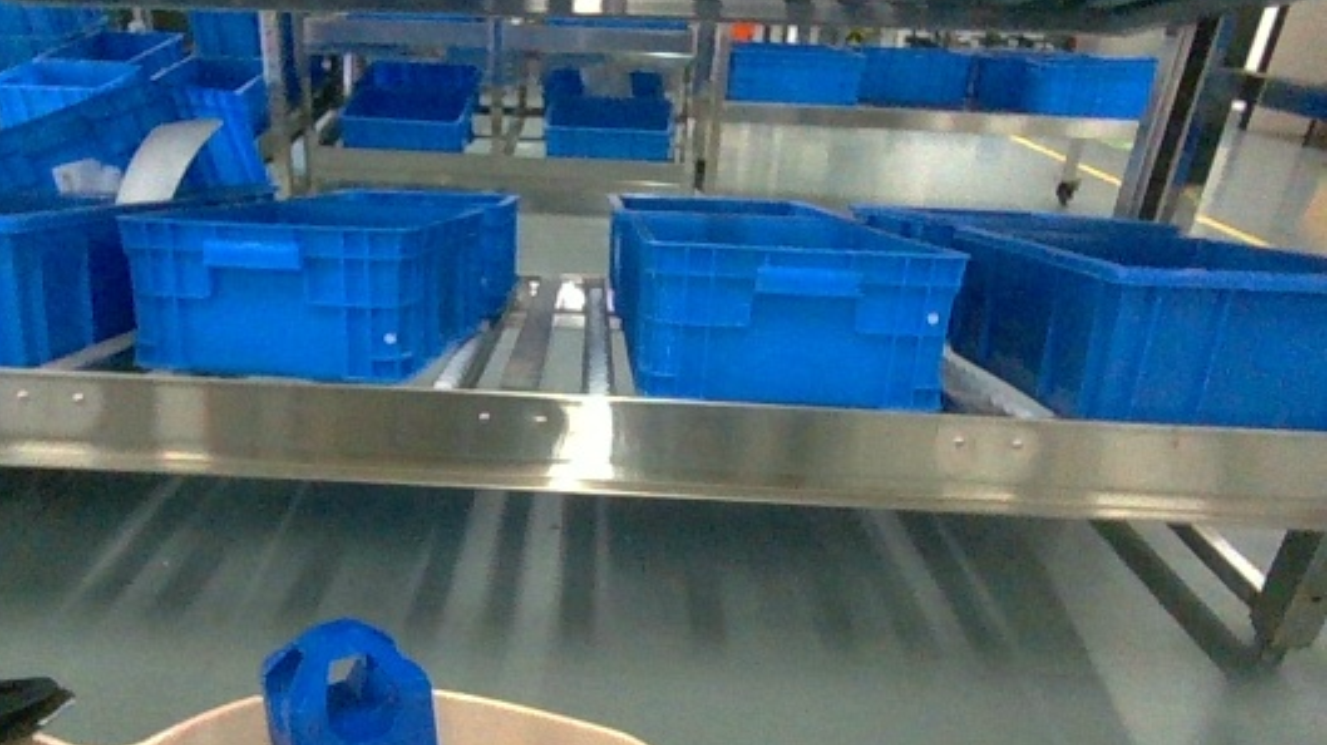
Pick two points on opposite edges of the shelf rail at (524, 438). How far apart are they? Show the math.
Actual span: about 9.7 cm
Endpoints: (522, 487), (526, 392)
Span in pixels = sqrt((526 - 522)^2 + (487 - 392)^2) = 95 px
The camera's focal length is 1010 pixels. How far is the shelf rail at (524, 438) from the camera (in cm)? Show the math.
Depth = focal length * actual span / span in pixels = 1010 * 9.7 / 95 = 103.1 cm
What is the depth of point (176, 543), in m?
1.335
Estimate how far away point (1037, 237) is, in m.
1.361
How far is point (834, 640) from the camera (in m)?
1.175
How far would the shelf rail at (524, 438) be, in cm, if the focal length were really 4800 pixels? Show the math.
Depth = focal length * actual span / span in pixels = 4800 * 9.7 / 95 = 490.1 cm
